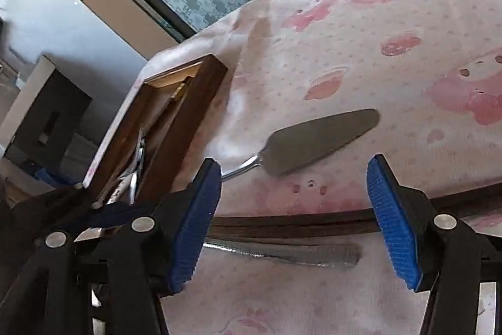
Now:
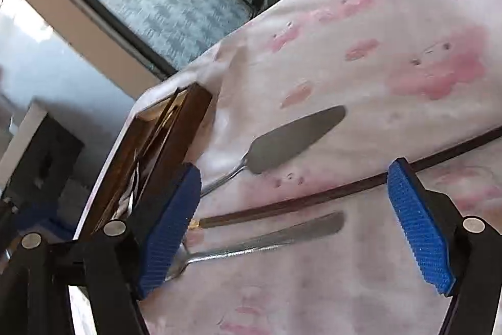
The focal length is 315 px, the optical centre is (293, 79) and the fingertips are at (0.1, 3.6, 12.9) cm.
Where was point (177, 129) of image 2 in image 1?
[188, 104]
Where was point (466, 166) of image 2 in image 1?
out of view
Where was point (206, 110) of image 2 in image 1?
[219, 86]
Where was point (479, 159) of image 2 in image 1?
out of view
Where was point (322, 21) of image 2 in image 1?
[355, 3]
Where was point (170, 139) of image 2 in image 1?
[179, 114]
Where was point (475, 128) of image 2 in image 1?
out of view
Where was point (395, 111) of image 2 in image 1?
[436, 128]
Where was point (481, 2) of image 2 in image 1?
out of view
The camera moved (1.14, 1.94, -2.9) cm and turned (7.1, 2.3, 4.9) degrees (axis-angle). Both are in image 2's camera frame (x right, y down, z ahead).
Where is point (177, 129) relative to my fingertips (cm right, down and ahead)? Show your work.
Same point in image 1: (188, 104)
Lens distortion: too large to triangulate
Estimated depth ≈ 31.7 cm
Right of the camera ≈ -12.4 cm
Down from the camera ≈ 5.4 cm
From the fingertips = (right, down, depth) - fingertips = (-12.4, 5.4, 31.7) - (0.1, 3.6, 12.9) = (-12.5, 1.8, 18.8) cm
Is that point where the fingertips would close? no
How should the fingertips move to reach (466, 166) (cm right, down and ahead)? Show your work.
Same point in image 1: out of view, so can't triangulate
Estimated depth ≈ 12.8 cm
Right of the camera ≈ 8.2 cm
Down from the camera ≈ 4.1 cm
From the fingertips = (right, down, depth) - fingertips = (8.2, 4.1, 12.8) - (0.1, 3.6, 12.9) = (8.1, 0.5, -0.1) cm
Is that point where the fingertips would close? no
